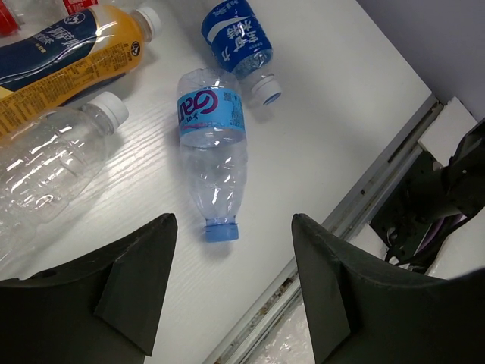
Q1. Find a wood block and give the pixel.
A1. This image doesn't seem to have a wood block in it.

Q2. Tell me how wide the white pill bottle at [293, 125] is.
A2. This image doesn't seem to have a white pill bottle in it.

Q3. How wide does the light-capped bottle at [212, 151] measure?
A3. 2.5 inches.

